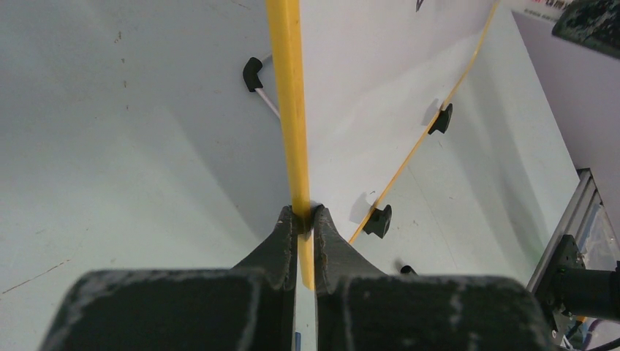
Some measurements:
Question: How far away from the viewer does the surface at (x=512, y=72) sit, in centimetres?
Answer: about 51.4 centimetres

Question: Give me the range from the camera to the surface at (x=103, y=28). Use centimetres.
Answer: about 19.0 centimetres

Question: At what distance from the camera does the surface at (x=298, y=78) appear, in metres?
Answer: about 0.084 metres

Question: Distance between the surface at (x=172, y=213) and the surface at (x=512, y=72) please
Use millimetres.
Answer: about 560 millimetres

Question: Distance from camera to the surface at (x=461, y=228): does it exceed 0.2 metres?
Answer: yes

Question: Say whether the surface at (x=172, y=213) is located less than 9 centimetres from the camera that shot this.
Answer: no

